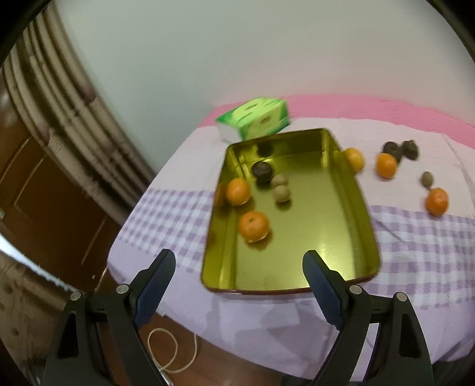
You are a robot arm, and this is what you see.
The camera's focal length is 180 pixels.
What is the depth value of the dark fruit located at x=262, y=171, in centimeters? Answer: 27.8 cm.
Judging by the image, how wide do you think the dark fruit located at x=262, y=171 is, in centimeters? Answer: 3.3 cm.
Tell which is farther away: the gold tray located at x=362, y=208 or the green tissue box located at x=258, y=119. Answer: The green tissue box.
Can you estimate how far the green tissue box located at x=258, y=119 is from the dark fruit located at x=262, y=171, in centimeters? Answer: 12.5 cm.
